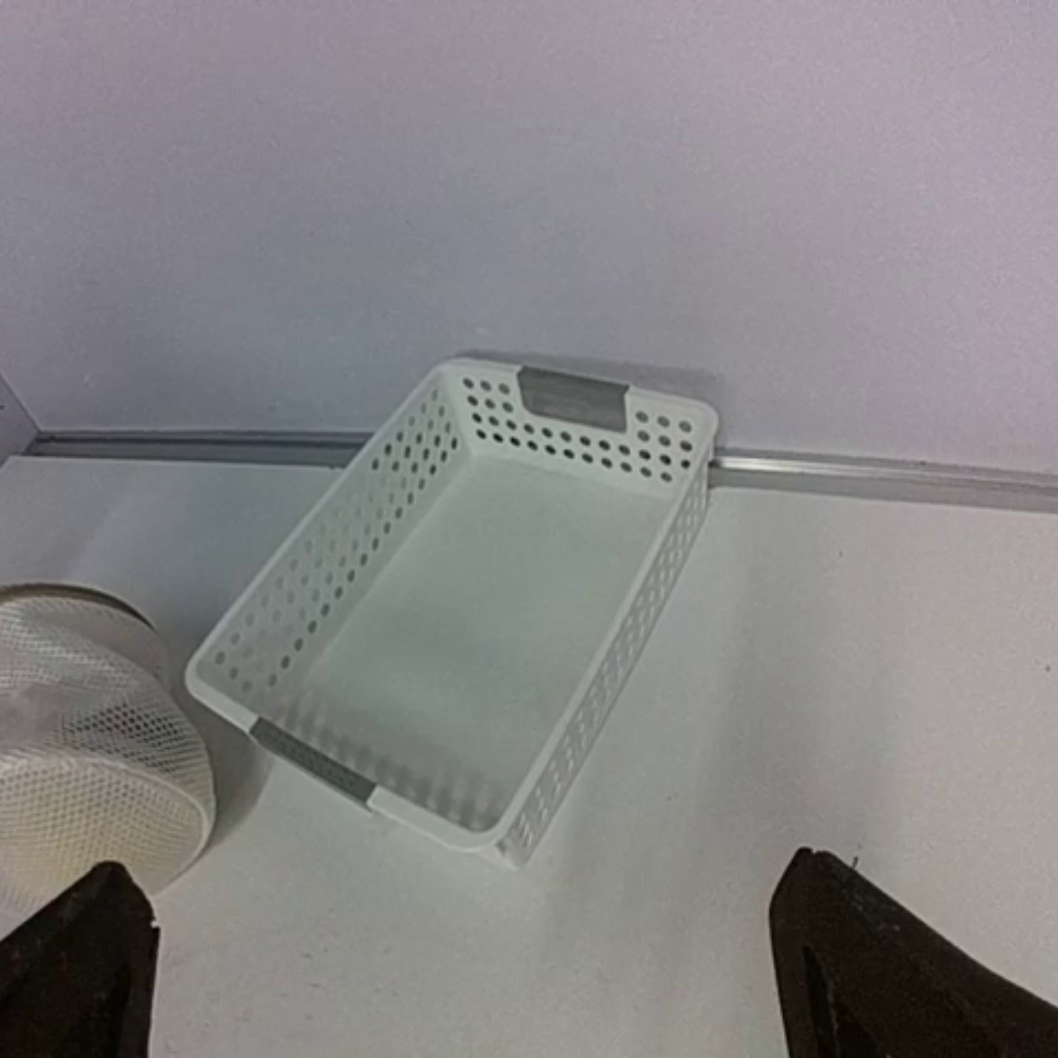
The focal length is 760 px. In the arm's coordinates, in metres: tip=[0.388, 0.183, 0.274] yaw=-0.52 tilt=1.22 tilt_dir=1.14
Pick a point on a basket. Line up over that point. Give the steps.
Basket: at (437, 640)
Going straight down, the gripper lands at: (611, 1042)
Gap right in the picture ≈ -0.086 m
Gap up in the picture ≈ 0.250 m
Picture right, in the arm's axes = (cos(yaw), sin(yaw)) = (cos(-0.52), sin(-0.52)) = (0.868, -0.497)
Picture up, in the arm's axes = (-sin(yaw), cos(yaw)) = (0.497, 0.868)
Move = gap right * picture right + gap up * picture up = -0.086 * (0.868, -0.497) + 0.250 * (0.497, 0.868) = (0.050, 0.260) m
Goal = tip + move = (0.388, 0.183) + (0.050, 0.260) = (0.438, 0.443) m
Length of the move = sqrt(0.050^2 + 0.260^2) = 0.265 m
Lined up already (within 0.02 m)? 0.265 >= 0.02, so no
